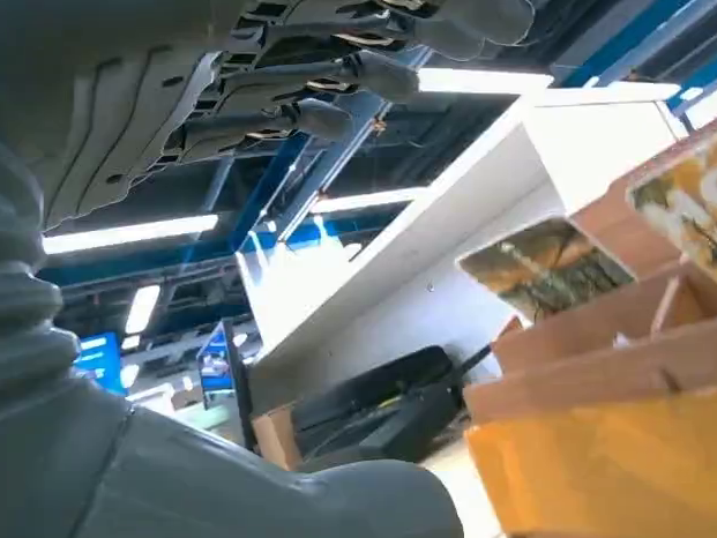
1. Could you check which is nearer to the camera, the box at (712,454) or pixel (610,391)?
box at (712,454)
